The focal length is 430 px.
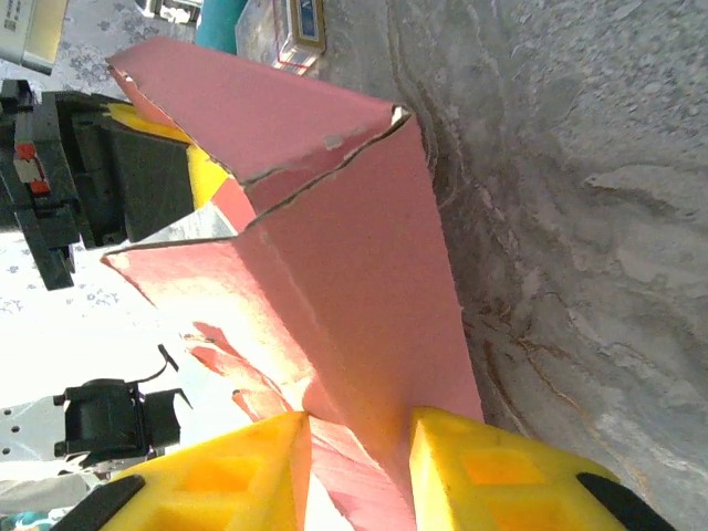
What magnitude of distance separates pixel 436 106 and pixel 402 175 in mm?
95

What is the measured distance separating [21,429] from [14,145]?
0.34 metres

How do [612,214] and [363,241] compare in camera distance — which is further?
[612,214]

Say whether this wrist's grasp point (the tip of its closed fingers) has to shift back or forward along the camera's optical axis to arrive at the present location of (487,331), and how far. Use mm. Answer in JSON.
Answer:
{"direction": "forward", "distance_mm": 50}

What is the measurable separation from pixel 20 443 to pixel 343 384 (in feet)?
1.46

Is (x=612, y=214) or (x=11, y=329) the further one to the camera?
(x=11, y=329)

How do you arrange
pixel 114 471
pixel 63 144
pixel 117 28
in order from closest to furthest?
pixel 63 144 → pixel 114 471 → pixel 117 28

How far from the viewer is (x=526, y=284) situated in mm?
129

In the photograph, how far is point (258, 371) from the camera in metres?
0.09

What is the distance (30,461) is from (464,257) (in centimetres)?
43.7

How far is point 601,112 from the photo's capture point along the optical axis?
0.353ft

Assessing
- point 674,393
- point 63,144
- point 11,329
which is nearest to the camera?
point 674,393

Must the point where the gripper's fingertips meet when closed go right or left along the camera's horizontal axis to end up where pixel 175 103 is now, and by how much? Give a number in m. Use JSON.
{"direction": "left", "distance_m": 0.047}

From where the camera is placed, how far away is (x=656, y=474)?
102 millimetres

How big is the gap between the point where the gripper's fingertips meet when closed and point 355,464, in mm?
9

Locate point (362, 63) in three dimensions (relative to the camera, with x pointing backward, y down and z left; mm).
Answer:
(-196, -92, -3)

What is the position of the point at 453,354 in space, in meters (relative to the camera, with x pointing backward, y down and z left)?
(-0.100, 0.021, -0.023)

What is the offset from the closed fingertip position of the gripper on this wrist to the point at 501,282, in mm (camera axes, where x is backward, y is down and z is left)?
(-44, -30, -45)

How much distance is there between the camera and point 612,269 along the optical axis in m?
0.11

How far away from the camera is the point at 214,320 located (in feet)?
0.27

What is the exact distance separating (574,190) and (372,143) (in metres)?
0.07

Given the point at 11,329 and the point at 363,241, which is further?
the point at 11,329

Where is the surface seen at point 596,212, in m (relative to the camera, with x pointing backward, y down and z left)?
(-0.110, -0.014, -0.062)

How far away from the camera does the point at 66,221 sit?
0.18 m

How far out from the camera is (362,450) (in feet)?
0.28

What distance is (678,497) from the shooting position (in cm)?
9.8

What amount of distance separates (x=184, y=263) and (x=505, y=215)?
0.326 feet
